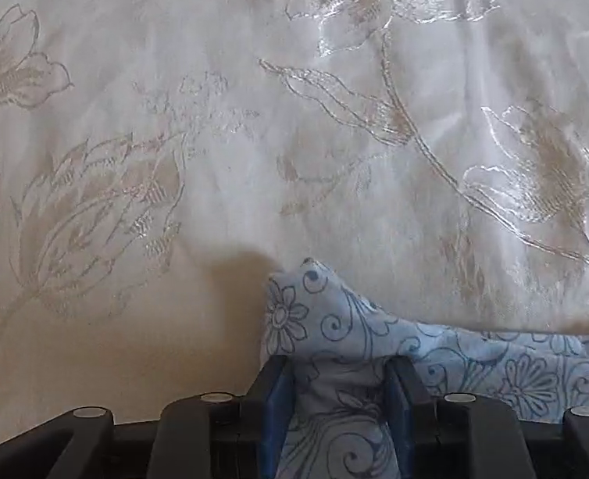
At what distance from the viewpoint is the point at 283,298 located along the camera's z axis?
146mm

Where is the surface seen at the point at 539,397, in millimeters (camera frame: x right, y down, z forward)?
(64, 42, 140)

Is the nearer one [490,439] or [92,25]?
[490,439]

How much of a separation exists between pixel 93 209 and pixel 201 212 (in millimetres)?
33

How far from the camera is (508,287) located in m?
0.169

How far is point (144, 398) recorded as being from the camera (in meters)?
0.152

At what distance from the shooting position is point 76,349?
15.6 centimetres

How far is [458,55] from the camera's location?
19.9 cm

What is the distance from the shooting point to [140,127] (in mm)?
180

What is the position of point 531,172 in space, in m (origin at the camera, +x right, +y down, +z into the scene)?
(0.079, -0.023, 0.184)

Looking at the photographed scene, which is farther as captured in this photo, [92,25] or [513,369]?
[92,25]

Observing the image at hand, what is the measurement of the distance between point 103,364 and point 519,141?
0.151 m

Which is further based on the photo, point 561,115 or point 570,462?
point 561,115

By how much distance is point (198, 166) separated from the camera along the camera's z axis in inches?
7.00

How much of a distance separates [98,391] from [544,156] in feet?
0.528

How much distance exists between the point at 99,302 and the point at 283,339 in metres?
0.058

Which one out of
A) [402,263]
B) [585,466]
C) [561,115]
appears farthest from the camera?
[561,115]

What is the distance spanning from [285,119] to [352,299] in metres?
0.072

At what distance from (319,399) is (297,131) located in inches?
3.41

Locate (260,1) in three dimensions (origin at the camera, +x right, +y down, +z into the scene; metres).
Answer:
(-0.013, -0.087, 0.201)

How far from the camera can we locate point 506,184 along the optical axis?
18.1 centimetres

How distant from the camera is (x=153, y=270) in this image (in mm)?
165

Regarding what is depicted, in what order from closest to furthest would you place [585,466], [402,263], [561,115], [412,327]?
[585,466] < [412,327] < [402,263] < [561,115]
